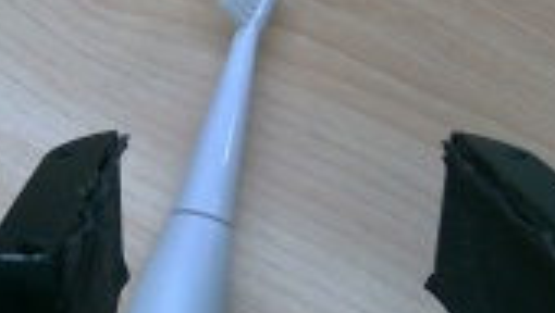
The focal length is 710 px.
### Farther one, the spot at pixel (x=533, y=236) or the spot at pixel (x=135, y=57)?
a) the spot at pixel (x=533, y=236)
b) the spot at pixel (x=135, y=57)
b

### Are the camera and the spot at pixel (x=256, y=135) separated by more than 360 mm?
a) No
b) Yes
a

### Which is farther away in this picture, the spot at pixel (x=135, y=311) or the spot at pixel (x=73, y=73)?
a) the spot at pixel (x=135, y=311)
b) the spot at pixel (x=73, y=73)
b

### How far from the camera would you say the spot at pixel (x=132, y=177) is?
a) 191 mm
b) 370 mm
a

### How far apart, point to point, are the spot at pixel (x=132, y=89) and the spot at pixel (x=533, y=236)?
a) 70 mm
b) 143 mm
b

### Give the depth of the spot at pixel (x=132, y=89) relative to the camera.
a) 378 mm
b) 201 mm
b

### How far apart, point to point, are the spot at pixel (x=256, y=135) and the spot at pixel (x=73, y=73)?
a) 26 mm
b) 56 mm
b

